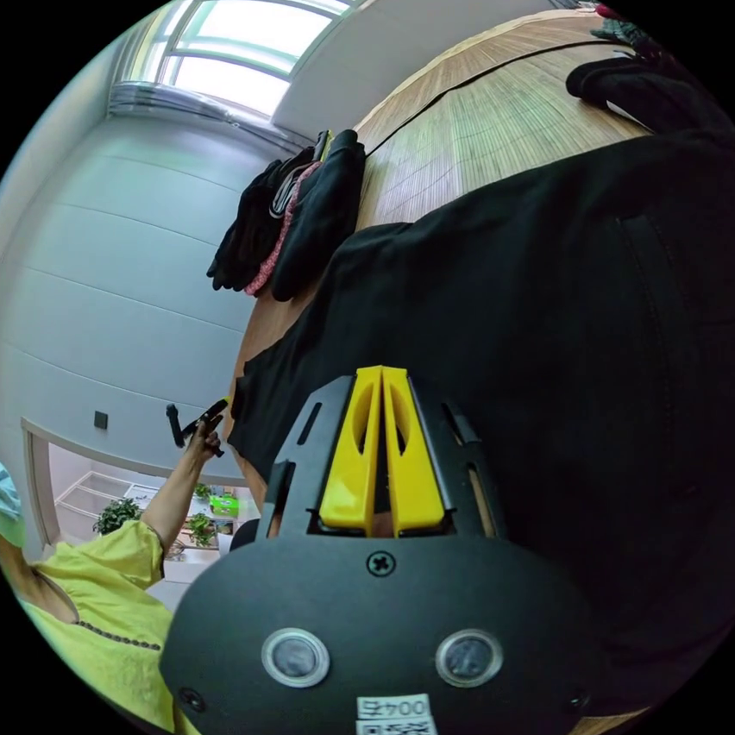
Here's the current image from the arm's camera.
1. The spot at pixel x=549, y=235 and the spot at pixel x=260, y=377: which one is nearer to the camera?
The spot at pixel x=549, y=235.
2. distance camera the spot at pixel x=568, y=206
I need it in m.
0.099 m.
3. Which is closer to where the photo was taken from, the spot at pixel x=525, y=289 or the spot at pixel x=433, y=562?
The spot at pixel x=433, y=562.
4. Depth-wise, the spot at pixel x=537, y=352 or the spot at pixel x=328, y=480: which comes first?
The spot at pixel x=328, y=480.
